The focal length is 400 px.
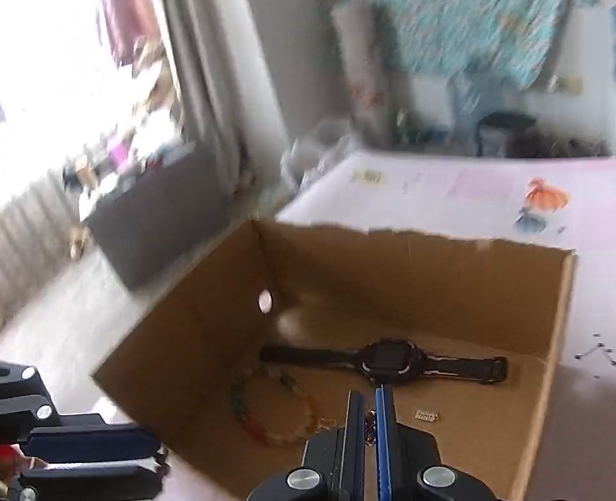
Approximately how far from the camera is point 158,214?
1.55 meters

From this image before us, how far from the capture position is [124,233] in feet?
4.84

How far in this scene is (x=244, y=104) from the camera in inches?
69.48

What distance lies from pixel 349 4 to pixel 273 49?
0.41m

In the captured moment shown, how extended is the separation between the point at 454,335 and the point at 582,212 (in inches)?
10.41

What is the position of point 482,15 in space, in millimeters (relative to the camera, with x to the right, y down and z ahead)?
(742, -1121, 1474)

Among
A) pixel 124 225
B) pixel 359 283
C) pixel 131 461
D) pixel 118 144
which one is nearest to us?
pixel 131 461

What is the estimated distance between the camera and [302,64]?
1.78 m

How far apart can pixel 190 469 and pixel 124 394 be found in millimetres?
87

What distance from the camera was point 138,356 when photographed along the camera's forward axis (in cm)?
29.7

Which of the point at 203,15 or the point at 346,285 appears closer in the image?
the point at 346,285

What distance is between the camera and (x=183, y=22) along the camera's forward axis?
152.5 centimetres

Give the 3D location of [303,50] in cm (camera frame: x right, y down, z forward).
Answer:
(-5.1, -97.6, 176.6)

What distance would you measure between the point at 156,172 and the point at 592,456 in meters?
1.59

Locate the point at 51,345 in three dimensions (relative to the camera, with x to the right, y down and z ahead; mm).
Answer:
(-1168, 369, 1471)

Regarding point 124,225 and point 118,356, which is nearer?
point 118,356

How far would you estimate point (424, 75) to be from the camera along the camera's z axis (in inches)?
70.93

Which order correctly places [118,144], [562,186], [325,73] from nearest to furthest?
[562,186]
[118,144]
[325,73]

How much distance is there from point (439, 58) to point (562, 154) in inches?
29.36

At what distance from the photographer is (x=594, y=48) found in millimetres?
1263

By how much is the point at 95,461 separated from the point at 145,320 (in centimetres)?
19.2

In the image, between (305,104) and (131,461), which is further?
(305,104)

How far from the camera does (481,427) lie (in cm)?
24.7
